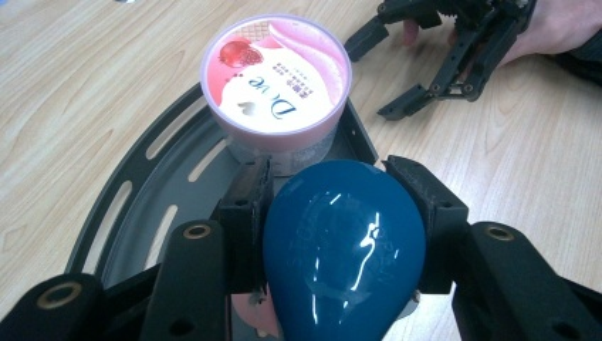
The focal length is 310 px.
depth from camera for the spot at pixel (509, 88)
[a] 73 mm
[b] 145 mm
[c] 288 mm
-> c
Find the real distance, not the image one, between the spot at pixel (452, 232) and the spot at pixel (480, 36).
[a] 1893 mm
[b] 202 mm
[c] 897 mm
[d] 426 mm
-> b
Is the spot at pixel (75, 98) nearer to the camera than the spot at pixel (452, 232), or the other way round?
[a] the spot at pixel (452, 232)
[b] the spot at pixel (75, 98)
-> a
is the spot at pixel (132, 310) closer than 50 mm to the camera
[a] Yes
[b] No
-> b
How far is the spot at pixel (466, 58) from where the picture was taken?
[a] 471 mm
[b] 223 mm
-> b
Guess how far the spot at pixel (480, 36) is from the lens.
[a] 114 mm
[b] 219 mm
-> b
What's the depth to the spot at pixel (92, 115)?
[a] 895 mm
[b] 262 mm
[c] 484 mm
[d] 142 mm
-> b
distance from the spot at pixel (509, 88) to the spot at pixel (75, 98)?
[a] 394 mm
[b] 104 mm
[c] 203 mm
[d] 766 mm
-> a
